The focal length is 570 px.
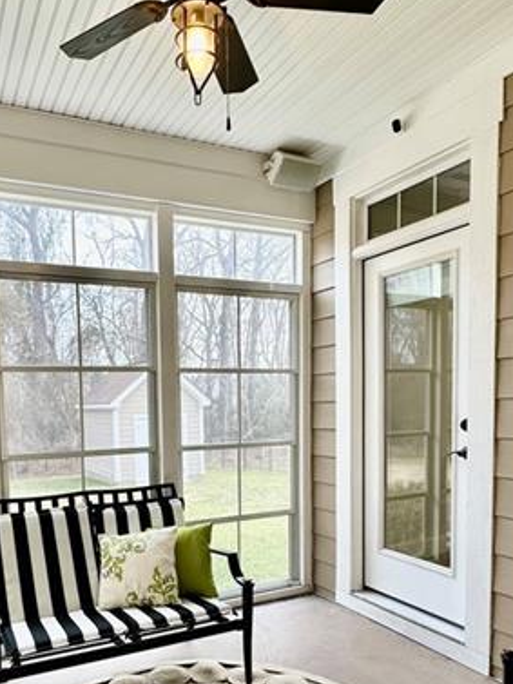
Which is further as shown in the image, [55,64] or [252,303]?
[252,303]

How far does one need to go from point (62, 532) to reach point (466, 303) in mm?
2458

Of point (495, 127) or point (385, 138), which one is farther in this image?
point (385, 138)

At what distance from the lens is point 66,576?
8.69 feet

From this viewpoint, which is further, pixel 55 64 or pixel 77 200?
pixel 77 200

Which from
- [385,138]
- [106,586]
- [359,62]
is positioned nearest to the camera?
[106,586]

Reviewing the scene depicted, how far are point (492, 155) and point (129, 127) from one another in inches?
78.4

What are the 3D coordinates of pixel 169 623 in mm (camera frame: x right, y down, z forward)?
(-406, 1312, 2420)

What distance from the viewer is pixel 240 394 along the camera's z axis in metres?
3.91

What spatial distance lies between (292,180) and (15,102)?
177cm

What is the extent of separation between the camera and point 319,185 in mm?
4206

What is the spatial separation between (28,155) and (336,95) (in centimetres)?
171

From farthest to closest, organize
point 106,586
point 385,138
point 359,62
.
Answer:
point 385,138, point 359,62, point 106,586

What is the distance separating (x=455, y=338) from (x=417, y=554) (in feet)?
4.29

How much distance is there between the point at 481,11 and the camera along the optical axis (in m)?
2.81

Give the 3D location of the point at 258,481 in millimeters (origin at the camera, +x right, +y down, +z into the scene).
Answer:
(-1, 1011, 3920)

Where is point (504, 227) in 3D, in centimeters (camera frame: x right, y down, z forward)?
(115, -49, 297)

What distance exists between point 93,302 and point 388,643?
266 centimetres

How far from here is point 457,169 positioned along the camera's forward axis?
3352 mm

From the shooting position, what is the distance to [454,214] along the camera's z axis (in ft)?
10.7

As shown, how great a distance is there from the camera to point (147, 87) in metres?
3.15

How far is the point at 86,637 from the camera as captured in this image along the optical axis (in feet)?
7.33

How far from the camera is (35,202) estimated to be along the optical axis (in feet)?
11.0
